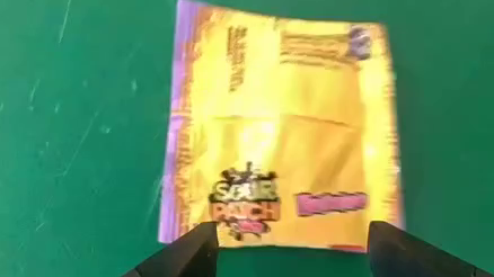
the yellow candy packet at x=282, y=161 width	7.8 cm
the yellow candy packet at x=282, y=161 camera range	12.0 cm
